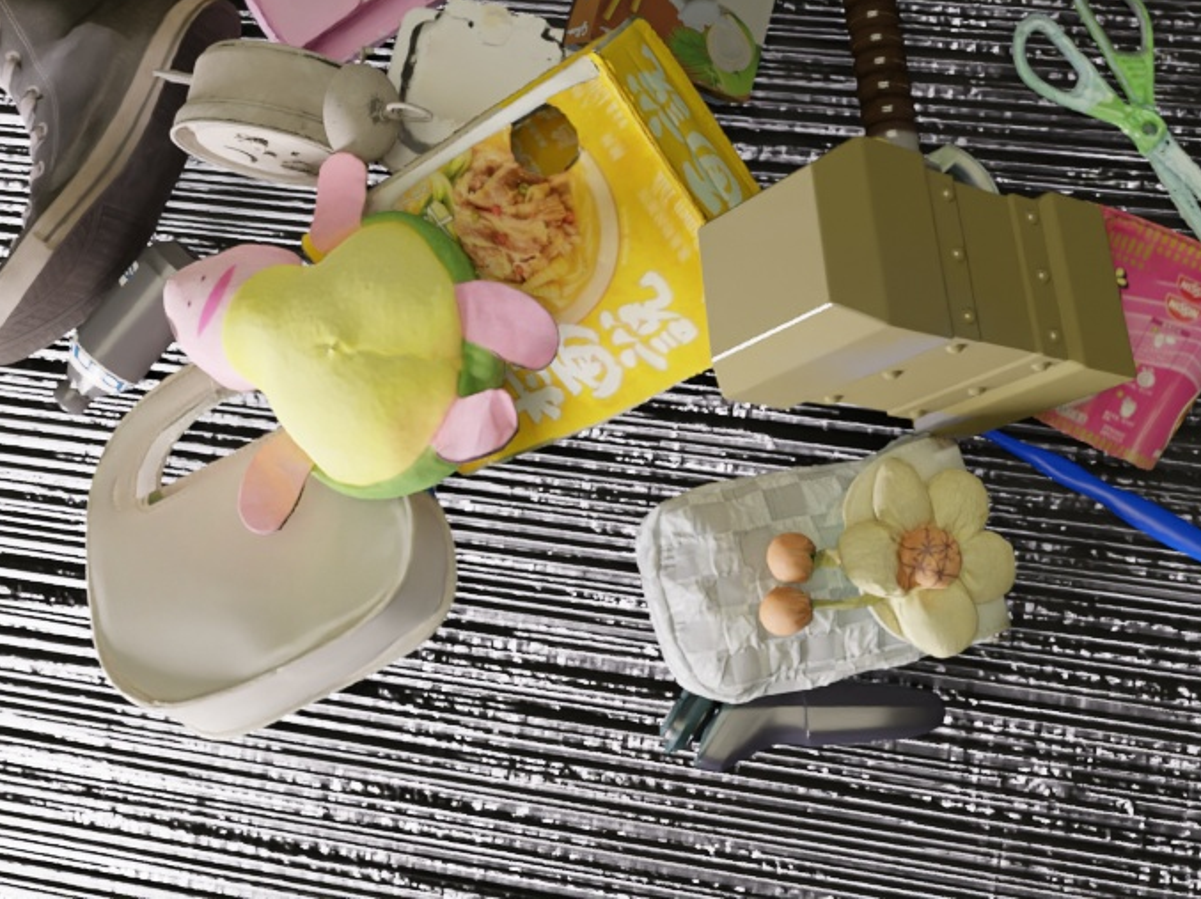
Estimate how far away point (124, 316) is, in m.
0.89
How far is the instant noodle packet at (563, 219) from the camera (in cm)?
82.8
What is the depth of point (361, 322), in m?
0.76
